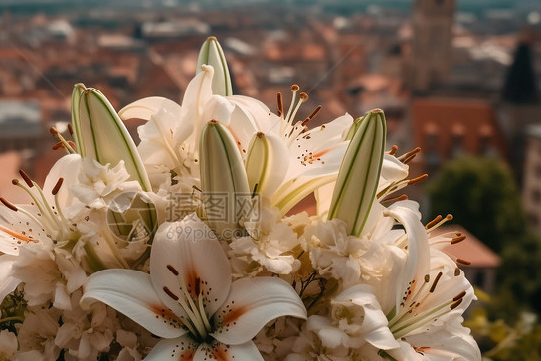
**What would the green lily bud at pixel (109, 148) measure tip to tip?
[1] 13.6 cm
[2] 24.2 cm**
[1]

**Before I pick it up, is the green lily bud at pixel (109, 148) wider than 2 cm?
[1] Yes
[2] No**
[1]

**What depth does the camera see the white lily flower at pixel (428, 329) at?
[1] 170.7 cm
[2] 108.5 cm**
[2]

